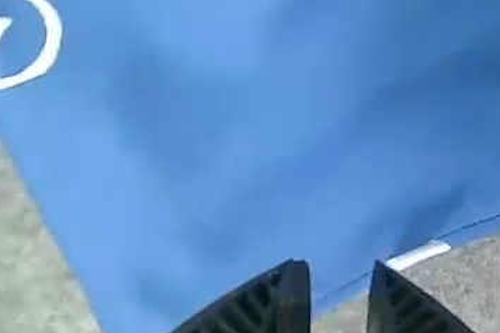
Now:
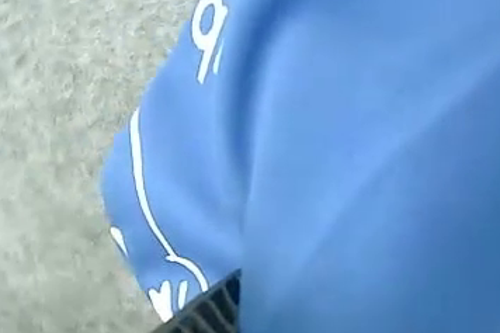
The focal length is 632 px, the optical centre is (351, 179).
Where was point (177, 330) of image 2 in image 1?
on the gripper
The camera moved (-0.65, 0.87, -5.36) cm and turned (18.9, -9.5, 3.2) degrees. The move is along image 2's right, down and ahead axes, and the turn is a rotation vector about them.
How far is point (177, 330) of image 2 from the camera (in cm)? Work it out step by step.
In image 1: it moves with the camera, so can't triangulate
Depth ≈ 10.5 cm
